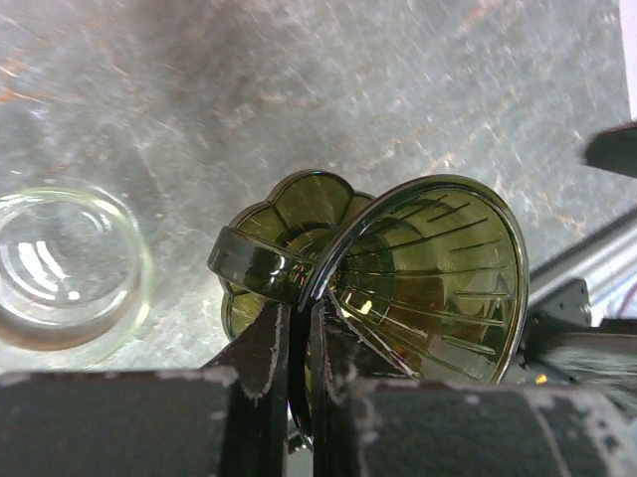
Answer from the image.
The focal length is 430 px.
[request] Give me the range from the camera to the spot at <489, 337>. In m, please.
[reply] The spot at <489, 337> sits about 0.18 meters away.
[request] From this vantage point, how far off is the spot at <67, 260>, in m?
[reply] It's about 0.27 meters away.
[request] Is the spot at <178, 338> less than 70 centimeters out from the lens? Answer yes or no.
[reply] Yes
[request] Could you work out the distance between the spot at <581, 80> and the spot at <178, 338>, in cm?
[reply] Approximately 50 centimeters.
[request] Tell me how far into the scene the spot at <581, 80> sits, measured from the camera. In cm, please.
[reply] It's about 49 centimeters away.
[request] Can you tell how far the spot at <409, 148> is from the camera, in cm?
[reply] That's 39 centimeters.
